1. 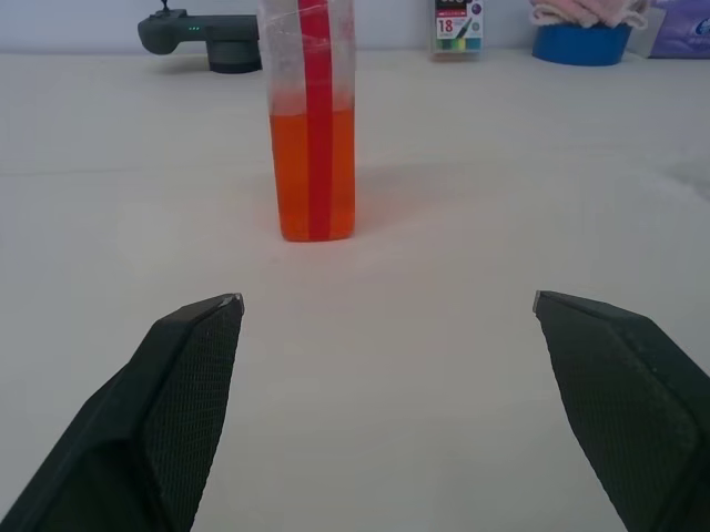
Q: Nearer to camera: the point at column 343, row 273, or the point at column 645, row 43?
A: The point at column 343, row 273
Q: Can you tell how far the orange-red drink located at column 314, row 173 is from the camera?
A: 21.8 cm
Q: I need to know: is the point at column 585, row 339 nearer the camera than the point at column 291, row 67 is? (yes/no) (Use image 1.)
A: Yes
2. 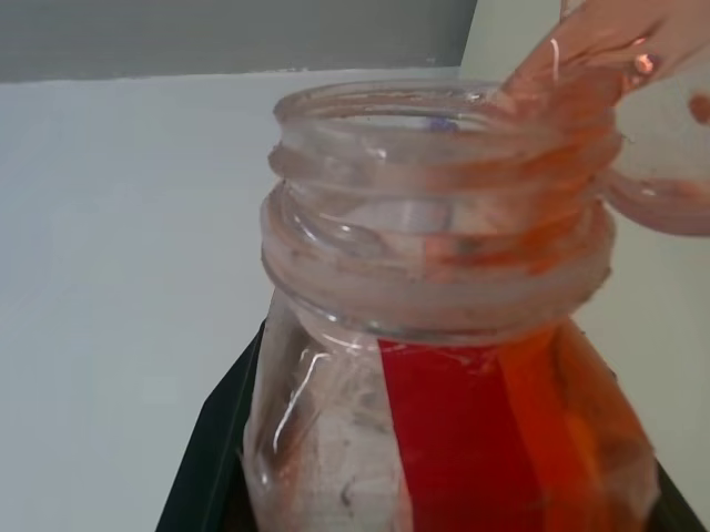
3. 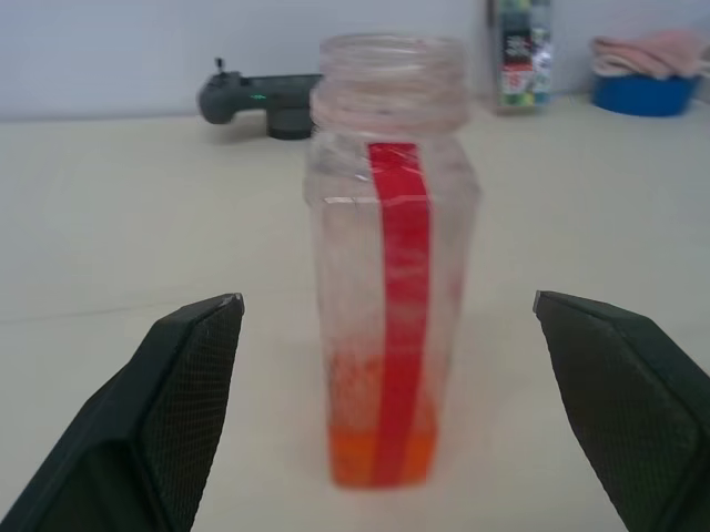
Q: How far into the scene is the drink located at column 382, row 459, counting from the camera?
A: 17.1 cm
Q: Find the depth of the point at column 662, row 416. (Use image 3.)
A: 6.1 cm
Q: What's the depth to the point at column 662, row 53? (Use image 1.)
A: 60.6 cm
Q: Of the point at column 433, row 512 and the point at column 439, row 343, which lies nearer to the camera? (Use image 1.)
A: The point at column 433, row 512
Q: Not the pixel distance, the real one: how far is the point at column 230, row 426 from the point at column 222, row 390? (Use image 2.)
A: 0.8 cm
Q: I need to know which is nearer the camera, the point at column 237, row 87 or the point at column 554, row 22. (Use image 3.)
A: The point at column 237, row 87
